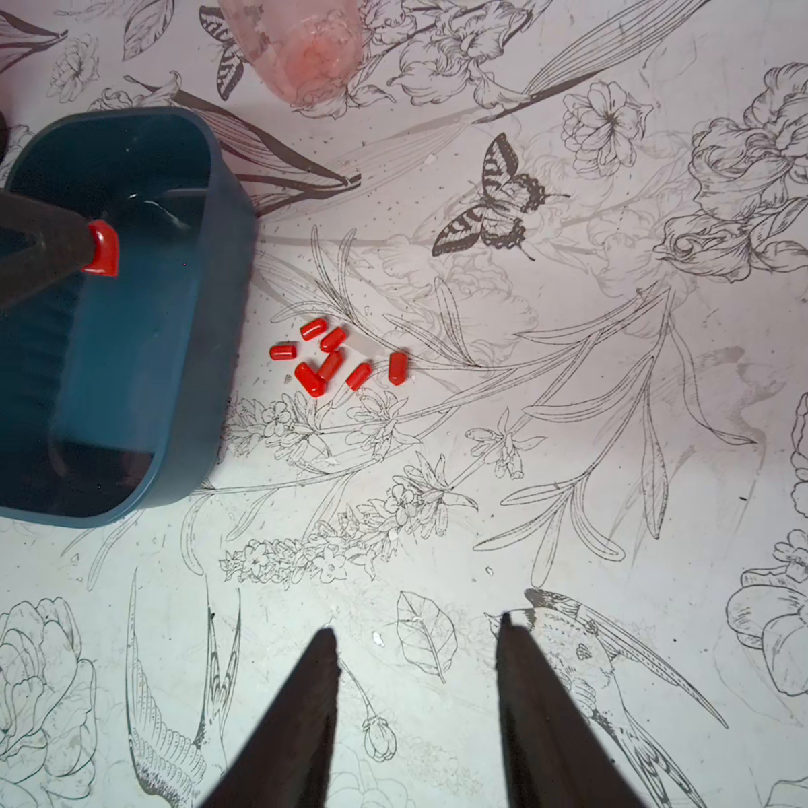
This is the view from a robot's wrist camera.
The TCP must translate sideways to align with the pink bottle, by 7.7 centimetres left.
Along the camera's viewing axis, the dark teal storage box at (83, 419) is 33.9 centimetres out.
To reach the dark teal storage box, the hand has to go left.
In the camera picture, the vertical way to aim at the pink bottle is up.
The fingertips would draw level with the pink bottle after a forward move of 35.0 centimetres.
